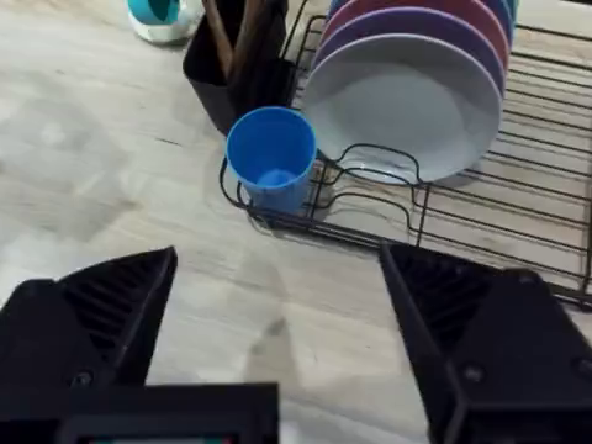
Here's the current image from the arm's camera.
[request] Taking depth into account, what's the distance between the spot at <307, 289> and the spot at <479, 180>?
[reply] 21.8 cm.
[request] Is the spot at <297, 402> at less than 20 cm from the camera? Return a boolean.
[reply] False
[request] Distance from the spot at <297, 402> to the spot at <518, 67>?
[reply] 44.9 cm.
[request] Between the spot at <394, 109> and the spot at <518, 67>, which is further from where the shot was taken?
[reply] The spot at <518, 67>.
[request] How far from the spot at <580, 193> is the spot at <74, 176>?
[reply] 54.6 cm.
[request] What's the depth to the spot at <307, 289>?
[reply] 45.7 cm.
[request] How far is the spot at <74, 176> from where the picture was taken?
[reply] 49.6 cm.
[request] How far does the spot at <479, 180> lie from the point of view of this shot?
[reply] 49.3 cm.
